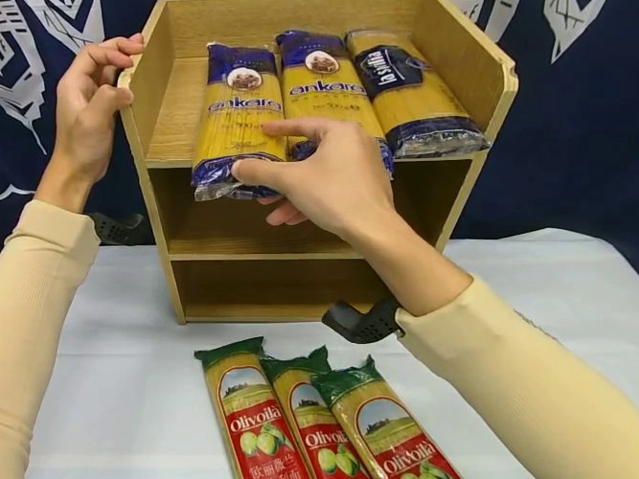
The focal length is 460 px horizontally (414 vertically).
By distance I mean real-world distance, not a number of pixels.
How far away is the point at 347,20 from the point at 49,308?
49.6 centimetres

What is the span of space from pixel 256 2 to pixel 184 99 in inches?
6.58

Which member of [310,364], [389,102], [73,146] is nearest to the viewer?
[73,146]

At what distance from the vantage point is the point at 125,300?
0.647m

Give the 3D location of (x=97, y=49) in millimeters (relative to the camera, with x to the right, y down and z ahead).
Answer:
(-192, -186, 366)

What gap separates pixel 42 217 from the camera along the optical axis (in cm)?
33.7

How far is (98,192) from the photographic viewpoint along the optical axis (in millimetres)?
845

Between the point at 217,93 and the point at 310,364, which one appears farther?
the point at 310,364

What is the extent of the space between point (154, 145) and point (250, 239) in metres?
0.168

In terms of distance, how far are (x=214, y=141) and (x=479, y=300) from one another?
245 mm

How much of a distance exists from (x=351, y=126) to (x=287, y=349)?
377 millimetres

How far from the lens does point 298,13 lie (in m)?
0.551

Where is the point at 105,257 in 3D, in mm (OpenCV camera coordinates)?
(-347, 34, 698)

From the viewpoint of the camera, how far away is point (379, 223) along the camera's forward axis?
315 millimetres

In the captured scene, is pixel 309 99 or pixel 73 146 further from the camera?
pixel 309 99

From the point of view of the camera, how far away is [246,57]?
0.511 metres

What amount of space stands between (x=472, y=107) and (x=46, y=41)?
0.485 meters

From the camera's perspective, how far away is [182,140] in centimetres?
42.9

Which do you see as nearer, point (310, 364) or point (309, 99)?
point (309, 99)

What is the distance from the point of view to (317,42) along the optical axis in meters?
0.544

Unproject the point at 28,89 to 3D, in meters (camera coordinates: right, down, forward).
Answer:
(-0.388, -0.225, 0.547)

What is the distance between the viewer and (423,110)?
0.429 m

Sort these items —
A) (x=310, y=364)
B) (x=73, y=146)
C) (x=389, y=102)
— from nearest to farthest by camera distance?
(x=73, y=146), (x=389, y=102), (x=310, y=364)
